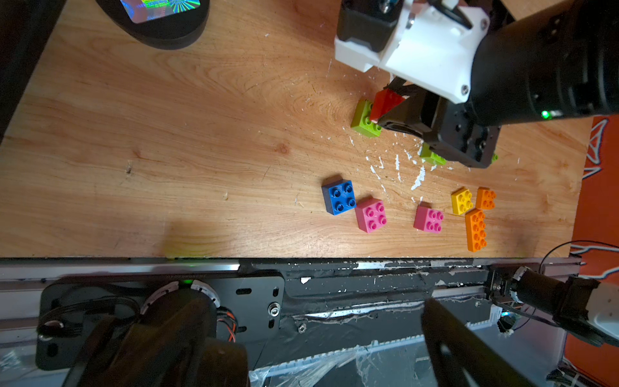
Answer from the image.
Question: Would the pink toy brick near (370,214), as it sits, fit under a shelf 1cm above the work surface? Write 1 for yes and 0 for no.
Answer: 0

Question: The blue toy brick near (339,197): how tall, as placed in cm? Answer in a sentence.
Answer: It's 2.3cm tall.

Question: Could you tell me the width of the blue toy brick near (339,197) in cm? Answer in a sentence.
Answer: I'd estimate 3.6cm.

